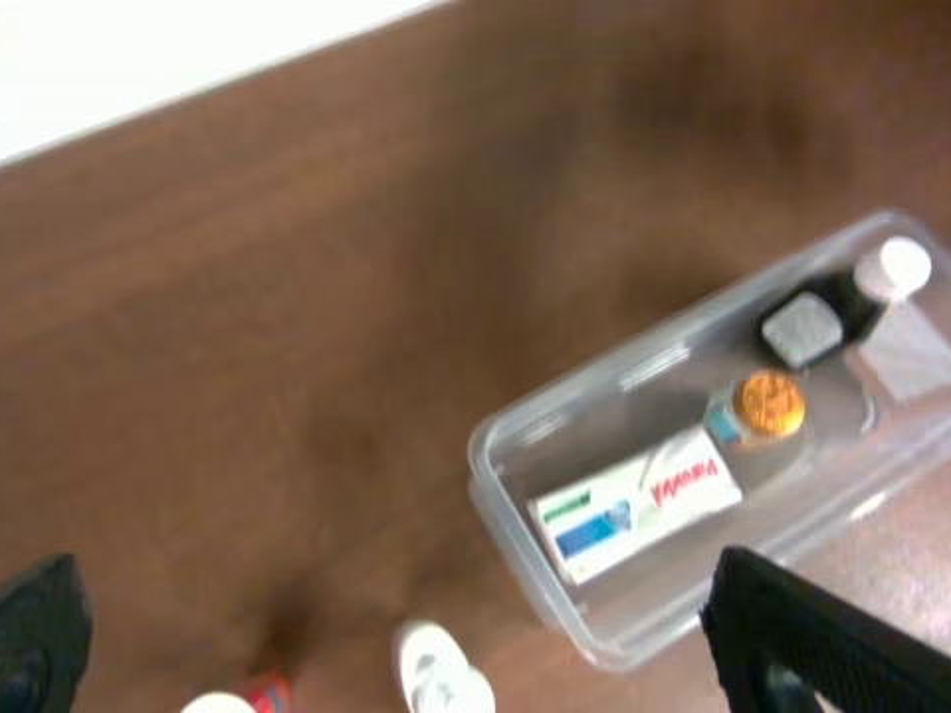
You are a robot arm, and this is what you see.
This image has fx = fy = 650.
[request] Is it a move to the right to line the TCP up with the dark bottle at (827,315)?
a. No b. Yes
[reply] b
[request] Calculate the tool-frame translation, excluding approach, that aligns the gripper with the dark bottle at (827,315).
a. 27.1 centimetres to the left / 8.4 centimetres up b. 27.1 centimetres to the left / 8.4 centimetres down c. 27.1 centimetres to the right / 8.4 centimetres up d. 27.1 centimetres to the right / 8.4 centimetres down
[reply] d
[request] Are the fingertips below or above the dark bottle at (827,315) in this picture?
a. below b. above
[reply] a
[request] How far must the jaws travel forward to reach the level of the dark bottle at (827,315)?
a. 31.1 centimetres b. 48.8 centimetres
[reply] a
